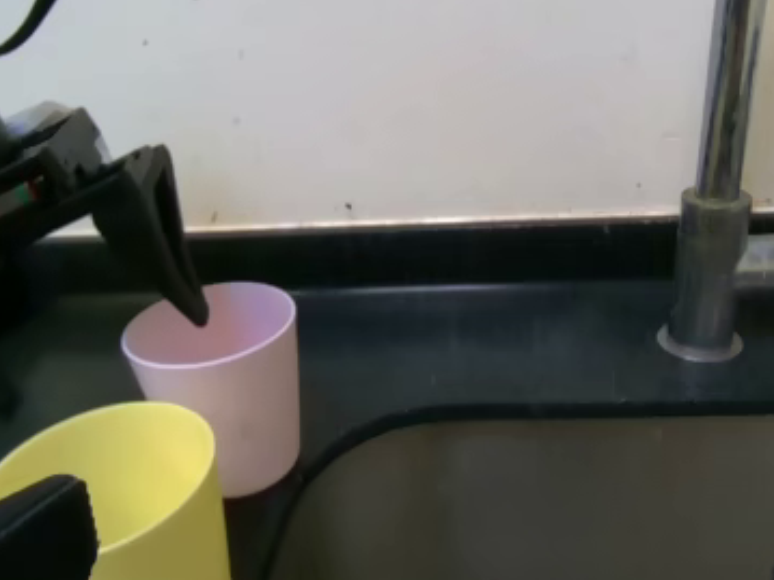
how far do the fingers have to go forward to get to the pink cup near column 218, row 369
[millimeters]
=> 160
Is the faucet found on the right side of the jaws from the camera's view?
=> Yes.
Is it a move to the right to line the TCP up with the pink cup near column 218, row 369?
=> No.
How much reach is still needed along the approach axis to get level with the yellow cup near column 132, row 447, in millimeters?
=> 127
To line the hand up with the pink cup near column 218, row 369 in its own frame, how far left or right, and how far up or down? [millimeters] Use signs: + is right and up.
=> -91, -93
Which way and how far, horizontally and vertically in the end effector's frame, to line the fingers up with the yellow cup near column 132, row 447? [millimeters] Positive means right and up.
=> -116, -105
